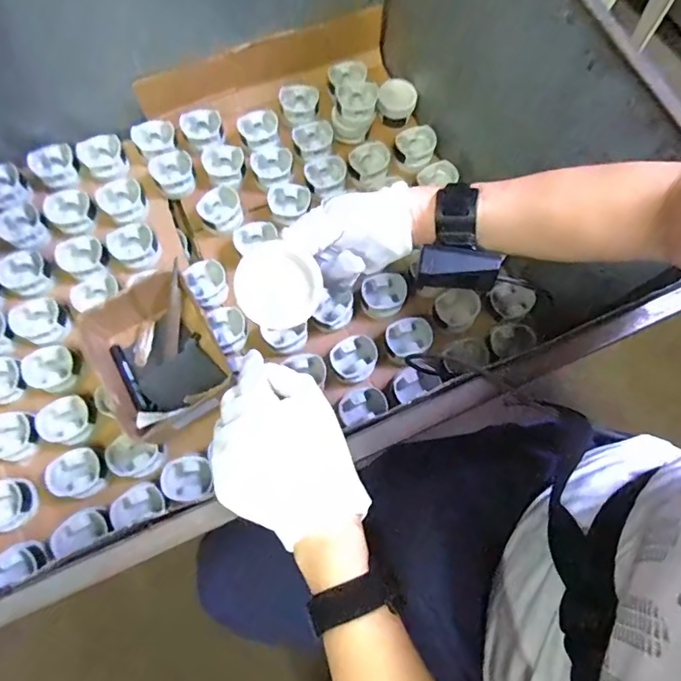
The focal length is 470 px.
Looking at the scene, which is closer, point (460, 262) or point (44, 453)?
point (460, 262)

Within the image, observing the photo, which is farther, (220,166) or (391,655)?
(220,166)

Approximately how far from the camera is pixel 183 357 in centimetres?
69.6

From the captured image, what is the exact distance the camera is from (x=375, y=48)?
3.134 feet

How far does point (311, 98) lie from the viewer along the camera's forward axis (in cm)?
90.9

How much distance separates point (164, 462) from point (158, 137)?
23.21 inches

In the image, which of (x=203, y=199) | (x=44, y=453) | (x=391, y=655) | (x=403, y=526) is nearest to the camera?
(x=391, y=655)

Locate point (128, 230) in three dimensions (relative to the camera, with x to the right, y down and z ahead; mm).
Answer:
(-368, -192, 819)

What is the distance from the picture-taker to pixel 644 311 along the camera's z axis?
0.411m

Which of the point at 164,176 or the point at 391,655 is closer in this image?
the point at 391,655

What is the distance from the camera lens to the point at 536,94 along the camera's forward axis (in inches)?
25.09

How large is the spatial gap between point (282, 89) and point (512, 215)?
672mm

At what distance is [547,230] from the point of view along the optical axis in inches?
15.44

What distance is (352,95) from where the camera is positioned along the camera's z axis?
855 mm

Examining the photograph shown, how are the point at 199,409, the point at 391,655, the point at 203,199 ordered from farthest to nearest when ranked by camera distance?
the point at 203,199 > the point at 199,409 > the point at 391,655

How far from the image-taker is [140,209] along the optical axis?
836mm

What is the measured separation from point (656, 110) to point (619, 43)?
8.4 cm

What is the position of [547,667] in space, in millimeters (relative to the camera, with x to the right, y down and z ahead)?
(139, 220, 317)

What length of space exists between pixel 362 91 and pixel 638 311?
2.125 feet

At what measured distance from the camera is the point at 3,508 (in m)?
0.693

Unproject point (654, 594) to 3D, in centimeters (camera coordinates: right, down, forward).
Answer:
(15.5, 12.5, 23.2)

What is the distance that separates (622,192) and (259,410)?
1.049 feet

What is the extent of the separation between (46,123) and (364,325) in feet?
2.188
